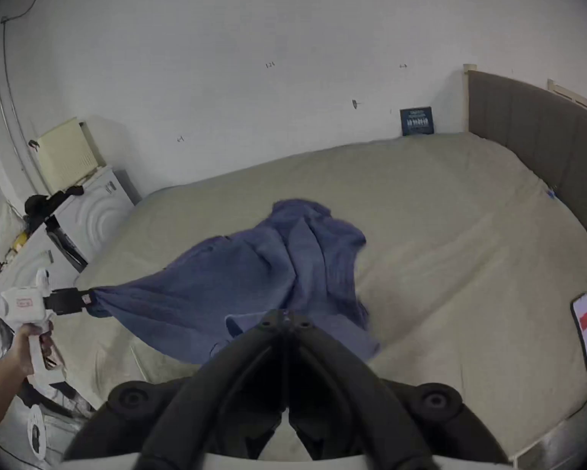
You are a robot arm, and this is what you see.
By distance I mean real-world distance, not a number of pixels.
Distance of pixel <397, 197> relative to pixel <283, 116>?
Answer: ~27.7 in
Which one's further back, pixel <374, 209> or pixel <230, 127>?
Answer: Pixel <230, 127> is farther.
For this photo, is pixel <147, 90> or pixel <397, 197> closer to the camera?
Answer: It's pixel <397, 197>.
Camera-to-pixel <283, 116> range?
Answer: It's roughly 37.3 in from the lens.
Guess how far pixel <102, 167> is from the lens.
Answer: Around 46.1 in.
